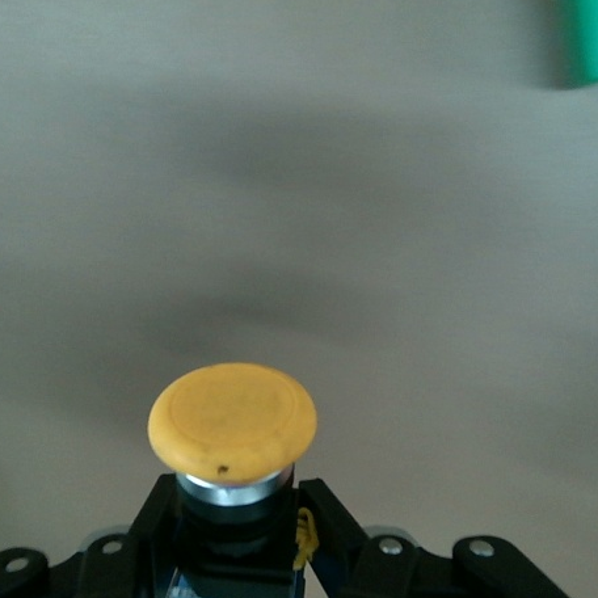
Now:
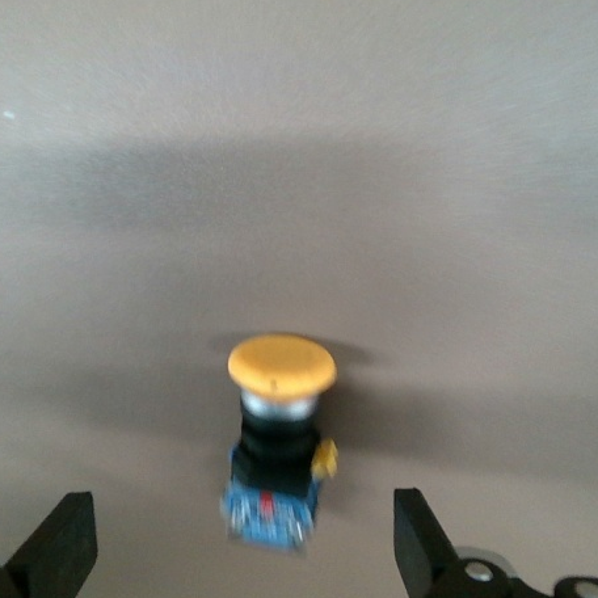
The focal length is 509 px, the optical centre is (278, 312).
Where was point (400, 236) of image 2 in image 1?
[95, 88]
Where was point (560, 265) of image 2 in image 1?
[173, 120]
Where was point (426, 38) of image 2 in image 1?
out of view
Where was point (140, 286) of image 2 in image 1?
out of view
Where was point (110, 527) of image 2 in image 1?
out of view
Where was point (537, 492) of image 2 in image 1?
[164, 266]
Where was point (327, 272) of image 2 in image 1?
[58, 104]
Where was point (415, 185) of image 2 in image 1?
[102, 57]
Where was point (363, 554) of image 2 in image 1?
[76, 298]
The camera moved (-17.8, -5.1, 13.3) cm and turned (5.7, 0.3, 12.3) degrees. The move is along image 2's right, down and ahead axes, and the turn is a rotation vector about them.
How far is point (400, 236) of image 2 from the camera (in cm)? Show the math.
Match in image 1: (95, 88)
Lens distortion: small
Without the rotation = (95, 88) rotated by (-5.7, -0.3, -12.3) degrees = (61, 188)
Parallax in x = 61 - 400 = -339 px
Pixels from centre = 61 - 278 = -217 px
Depth = (focal length × move right - pixels from centre × move ahead) / parallax = (509 × (-17.8) - (-217) × 13.3) / (-339) = (-9060.2 - (-2886.1)) / (-339) = -6174.1 / (-339) = 18.2 cm
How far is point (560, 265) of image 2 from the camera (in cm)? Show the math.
Match in image 1: (173, 120)
Lens distortion: small
Without the rotation = (173, 120) rotated by (-5.7, -0.3, -12.3) degrees = (141, 201)
Parallax in x = 141 - 560 = -419 px
Pixels from centre = 141 - 278 = -137 px
Depth = (focal length × move right - pixels from centre × move ahead) / parallax = (509 × (-17.8) - (-137) × 13.3) / (-419) = (-9060.2 - (-1822.1)) / (-419) = -7238.1 / (-419) = 17.3 cm
